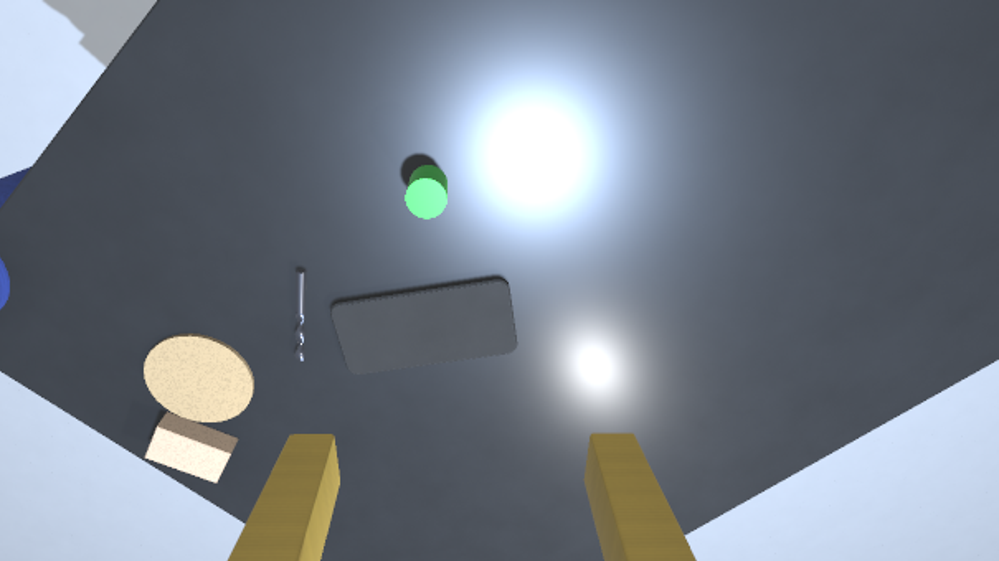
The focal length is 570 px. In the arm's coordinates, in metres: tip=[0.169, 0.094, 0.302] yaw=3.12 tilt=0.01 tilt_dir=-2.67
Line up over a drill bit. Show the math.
Drill bit: pixel (299, 312)
Where the gripper would land: (459, 123)
Error right in the picture ≈ -0.126 m
Error up in the picture ≈ -0.146 m
Picture right, in the arm's axes = (cos(yaw), sin(yaw)) = (cos(3.12), sin(3.12)) = (-1.000, 0.022)
Picture up, in the arm's axes = (-sin(yaw), cos(yaw)) = (-0.022, -1.000)
Move = error right * picture right + error up * picture up = -0.126 * (-1.000, 0.022) + (-0.146) * (-0.022, -1.000) = (0.129, 0.143) m
Target = tip + move = (0.169, 0.094) + (0.129, 0.143) = (0.298, 0.237) m
Distance to move = sqrt(0.129^2 + 0.143^2) = 0.193 m
Lined up before moving (within 0.02 m)? 0.193 >= 0.02, so no
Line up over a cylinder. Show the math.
Cylinder: pixel (426, 192)
Where the gripper would land: (459, 123)
Error right in the picture ≈ -0.021 m
Error up in the picture ≈ -0.038 m
Picture right, in the arm's axes = (cos(yaw), sin(yaw)) = (cos(3.12), sin(3.12)) = (-1.000, 0.022)
Picture up, in the arm's axes = (-sin(yaw), cos(yaw)) = (-0.022, -1.000)
Move = error right * picture right + error up * picture up = -0.021 * (-1.000, 0.022) + (-0.038) * (-0.022, -1.000) = (0.022, 0.038) m
Target = tip + move = (0.169, 0.094) + (0.022, 0.038) = (0.191, 0.132) m
Distance to move = sqrt(0.022^2 + 0.038^2) = 0.044 m
Lined up before moving (within 0.02 m)? 0.044 >= 0.02, so no
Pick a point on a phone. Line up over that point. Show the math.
Phone: pixel (425, 325)
Where the gripper would land: (459, 123)
Error right in the picture ≈ -0.027 m
Error up in the picture ≈ -0.158 m
Picture right, in the arm's axes = (cos(yaw), sin(yaw)) = (cos(3.12), sin(3.12)) = (-1.000, 0.022)
Picture up, in the arm's axes = (-sin(yaw), cos(yaw)) = (-0.022, -1.000)
Move = error right * picture right + error up * picture up = -0.027 * (-1.000, 0.022) + (-0.158) * (-0.022, -1.000) = (0.030, 0.157) m
Target = tip + move = (0.169, 0.094) + (0.030, 0.157) = (0.199, 0.251) m
Distance to move = sqrt(0.030^2 + 0.157^2) = 0.160 m
Lined up before moving (within 0.02 m)? 0.160 >= 0.02, so no
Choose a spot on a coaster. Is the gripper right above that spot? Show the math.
Coaster: pixel (198, 378)
Where the gripper would land: (459, 123)
Error right in the picture ≈ -0.220 m
Error up in the picture ≈ -0.212 m
Picture right, in the arm's axes = (cos(yaw), sin(yaw)) = (cos(3.12), sin(3.12)) = (-1.000, 0.022)
Picture up, in the arm's axes = (-sin(yaw), cos(yaw)) = (-0.022, -1.000)
Move = error right * picture right + error up * picture up = -0.220 * (-1.000, 0.022) + (-0.212) * (-0.022, -1.000) = (0.225, 0.207) m
Target = tip + move = (0.169, 0.094) + (0.225, 0.207) = (0.394, 0.301) m
Distance to move = sqrt(0.225^2 + 0.207^2) = 0.306 m
Lined up (within 0.02 m)? 0.306 >= 0.02, so no
